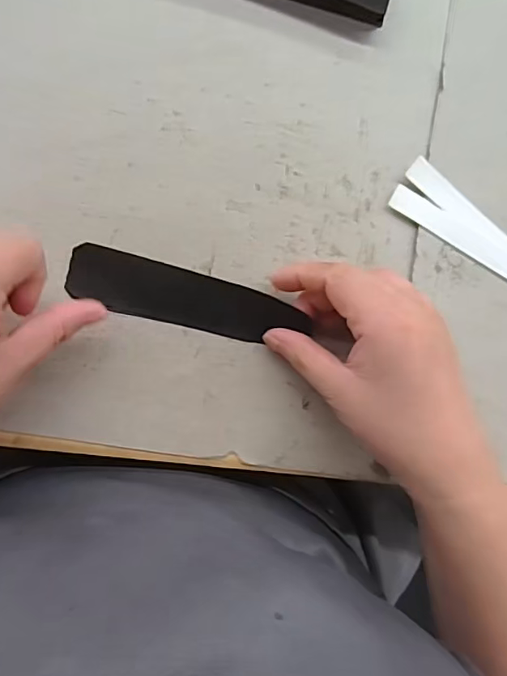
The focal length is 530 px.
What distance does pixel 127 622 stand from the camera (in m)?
0.181

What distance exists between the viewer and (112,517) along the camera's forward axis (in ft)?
0.736

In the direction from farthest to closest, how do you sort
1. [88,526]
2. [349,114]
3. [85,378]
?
1. [349,114]
2. [85,378]
3. [88,526]

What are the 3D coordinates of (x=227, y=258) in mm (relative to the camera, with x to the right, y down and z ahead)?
(-16, -47, 310)

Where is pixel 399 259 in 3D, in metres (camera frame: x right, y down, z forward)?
(0.090, -0.048, 0.331)

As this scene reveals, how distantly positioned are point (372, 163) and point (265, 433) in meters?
0.176

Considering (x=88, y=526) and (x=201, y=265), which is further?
(x=201, y=265)

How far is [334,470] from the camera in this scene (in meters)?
0.323

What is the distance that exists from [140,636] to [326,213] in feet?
0.802

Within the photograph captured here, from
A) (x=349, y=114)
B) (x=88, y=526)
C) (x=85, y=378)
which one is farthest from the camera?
(x=349, y=114)

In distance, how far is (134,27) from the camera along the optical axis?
0.296 m

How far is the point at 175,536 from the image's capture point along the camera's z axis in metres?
0.217

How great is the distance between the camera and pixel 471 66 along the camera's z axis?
337 mm

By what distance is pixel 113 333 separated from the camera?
0.297 m

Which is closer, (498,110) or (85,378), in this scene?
(85,378)

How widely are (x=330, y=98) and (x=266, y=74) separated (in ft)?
0.134

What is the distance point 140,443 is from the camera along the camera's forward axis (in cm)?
30.2

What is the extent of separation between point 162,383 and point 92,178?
0.405ft

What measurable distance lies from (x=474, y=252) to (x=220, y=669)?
27.6 centimetres

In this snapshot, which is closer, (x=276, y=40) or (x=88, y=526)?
(x=88, y=526)

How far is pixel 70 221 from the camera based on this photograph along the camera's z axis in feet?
0.959

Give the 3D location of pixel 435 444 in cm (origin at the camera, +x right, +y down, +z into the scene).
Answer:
(8.6, 5.1, 25.3)

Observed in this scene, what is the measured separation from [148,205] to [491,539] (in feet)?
0.832
